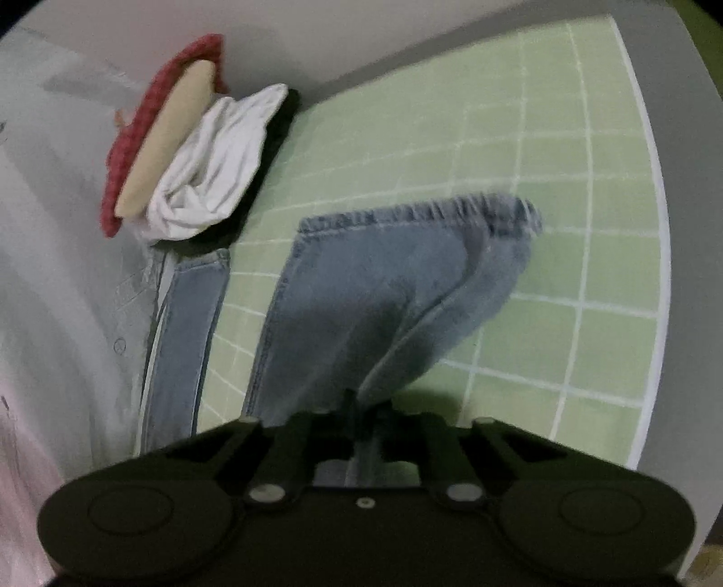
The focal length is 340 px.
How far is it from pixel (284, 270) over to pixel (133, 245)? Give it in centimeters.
42.3 centimetres.
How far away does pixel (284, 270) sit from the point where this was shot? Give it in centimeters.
27.9 centimetres.
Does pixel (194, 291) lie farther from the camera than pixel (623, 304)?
Yes.
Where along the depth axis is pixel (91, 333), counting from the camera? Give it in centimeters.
44.0 centimetres.
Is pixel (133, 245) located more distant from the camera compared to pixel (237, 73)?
Yes.
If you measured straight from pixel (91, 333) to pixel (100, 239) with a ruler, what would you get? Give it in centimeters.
16.5 centimetres.
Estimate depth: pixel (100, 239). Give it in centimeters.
43.7 centimetres.
